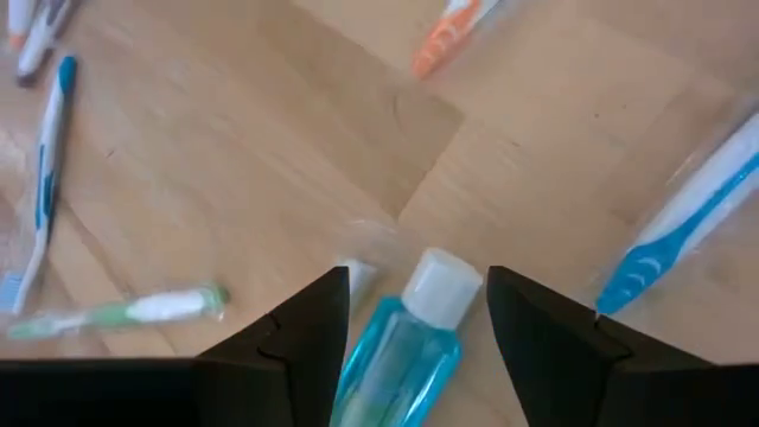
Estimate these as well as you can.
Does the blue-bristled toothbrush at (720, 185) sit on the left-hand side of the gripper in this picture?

No.

